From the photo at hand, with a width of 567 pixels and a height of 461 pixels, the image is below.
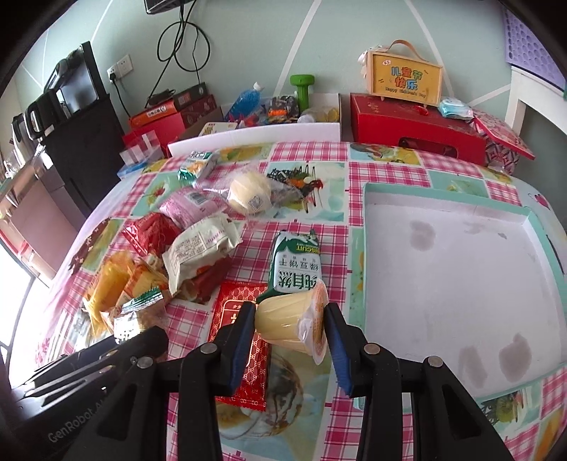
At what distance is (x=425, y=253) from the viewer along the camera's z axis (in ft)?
0.652

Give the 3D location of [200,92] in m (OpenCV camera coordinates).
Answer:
(-0.291, -0.531, 0.548)

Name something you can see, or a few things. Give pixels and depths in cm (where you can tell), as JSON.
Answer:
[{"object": "black cabinet", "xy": [82, 142]}, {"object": "green biscuit packet", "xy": [296, 262], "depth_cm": 18.4}, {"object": "green dumbbell", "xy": [303, 87], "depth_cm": 50.4}, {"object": "teal-rimmed white tray", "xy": [447, 213], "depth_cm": 22.7}, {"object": "white cardboard box", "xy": [255, 137], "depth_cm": 39.7}, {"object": "flat red packet", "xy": [256, 373], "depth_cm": 15.0}]

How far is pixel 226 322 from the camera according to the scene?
0.588ft

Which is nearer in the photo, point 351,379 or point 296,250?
point 351,379

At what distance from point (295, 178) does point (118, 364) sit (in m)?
0.298

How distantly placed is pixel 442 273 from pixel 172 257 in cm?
27.5

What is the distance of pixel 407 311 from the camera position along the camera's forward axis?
0.549 ft

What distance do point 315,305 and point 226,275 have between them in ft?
0.463

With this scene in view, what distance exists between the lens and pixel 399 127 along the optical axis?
361 millimetres

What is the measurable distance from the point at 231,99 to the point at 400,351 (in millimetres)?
813

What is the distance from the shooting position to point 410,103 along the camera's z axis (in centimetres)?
42.9

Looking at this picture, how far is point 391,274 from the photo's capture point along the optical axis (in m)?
0.193

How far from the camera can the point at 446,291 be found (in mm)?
169

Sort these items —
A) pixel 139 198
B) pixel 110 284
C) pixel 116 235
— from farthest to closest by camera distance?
pixel 139 198 > pixel 116 235 > pixel 110 284

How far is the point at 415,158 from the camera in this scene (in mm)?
290

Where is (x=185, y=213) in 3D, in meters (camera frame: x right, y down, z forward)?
(-0.127, -0.046, 0.249)

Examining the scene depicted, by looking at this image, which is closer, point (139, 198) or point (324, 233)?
point (324, 233)
